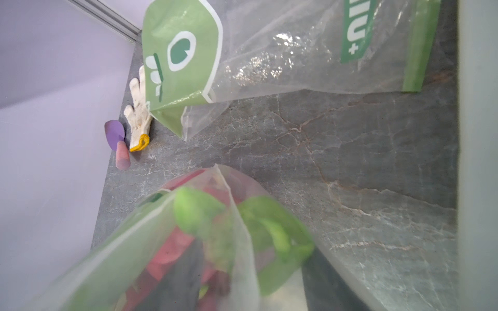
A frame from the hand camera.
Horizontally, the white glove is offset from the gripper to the left.
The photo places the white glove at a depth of 42 cm.
